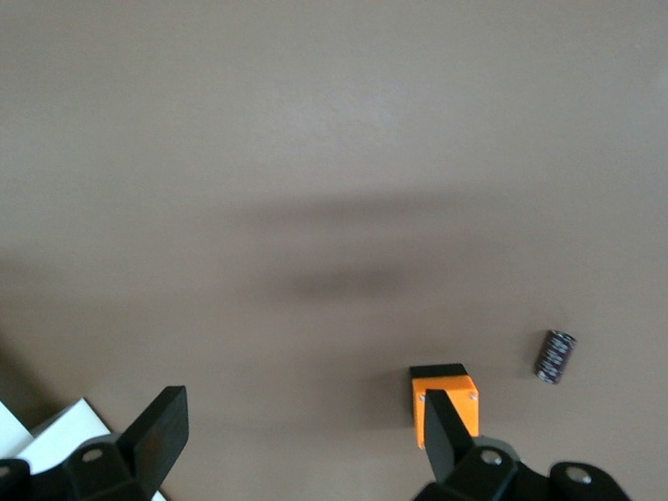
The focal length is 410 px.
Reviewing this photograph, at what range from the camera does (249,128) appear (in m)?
0.467

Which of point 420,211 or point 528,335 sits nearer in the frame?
point 420,211

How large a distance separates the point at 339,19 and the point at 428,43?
0.100 meters

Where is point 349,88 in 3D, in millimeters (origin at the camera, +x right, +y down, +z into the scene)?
(14, -184, 453)

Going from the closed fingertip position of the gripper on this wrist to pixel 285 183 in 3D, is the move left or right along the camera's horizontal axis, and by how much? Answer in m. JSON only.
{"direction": "left", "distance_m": 0.050}

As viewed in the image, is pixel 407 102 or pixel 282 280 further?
pixel 282 280

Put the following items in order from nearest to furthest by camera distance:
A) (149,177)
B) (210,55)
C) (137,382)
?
(210,55), (149,177), (137,382)

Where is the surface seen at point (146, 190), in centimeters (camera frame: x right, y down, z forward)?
(-23.0, -7.5, 48.8)

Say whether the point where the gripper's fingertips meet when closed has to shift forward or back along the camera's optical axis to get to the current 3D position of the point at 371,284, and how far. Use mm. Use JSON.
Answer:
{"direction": "forward", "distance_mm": 343}

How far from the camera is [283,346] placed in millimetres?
531

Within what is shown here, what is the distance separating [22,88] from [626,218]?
28.60 inches

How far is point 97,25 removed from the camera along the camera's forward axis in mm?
445

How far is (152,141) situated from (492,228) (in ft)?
1.368

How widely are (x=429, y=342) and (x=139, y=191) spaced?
40.9 centimetres

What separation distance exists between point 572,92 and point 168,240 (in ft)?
1.652

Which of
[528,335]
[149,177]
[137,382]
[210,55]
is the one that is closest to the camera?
[210,55]

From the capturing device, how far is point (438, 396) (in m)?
0.138

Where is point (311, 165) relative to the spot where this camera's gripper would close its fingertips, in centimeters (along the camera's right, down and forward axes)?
(-1.9, -16.2, 31.1)

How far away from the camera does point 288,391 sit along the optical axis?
1.794 feet

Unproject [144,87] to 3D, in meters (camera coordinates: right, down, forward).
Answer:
(-0.220, -0.189, 0.459)

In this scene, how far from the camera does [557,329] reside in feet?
1.688

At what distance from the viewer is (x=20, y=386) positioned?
0.559 meters

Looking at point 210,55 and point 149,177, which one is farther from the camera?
point 149,177

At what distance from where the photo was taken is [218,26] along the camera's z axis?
44.2cm

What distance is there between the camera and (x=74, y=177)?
0.487m

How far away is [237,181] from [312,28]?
0.189m

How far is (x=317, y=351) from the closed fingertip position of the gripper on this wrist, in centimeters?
37.4
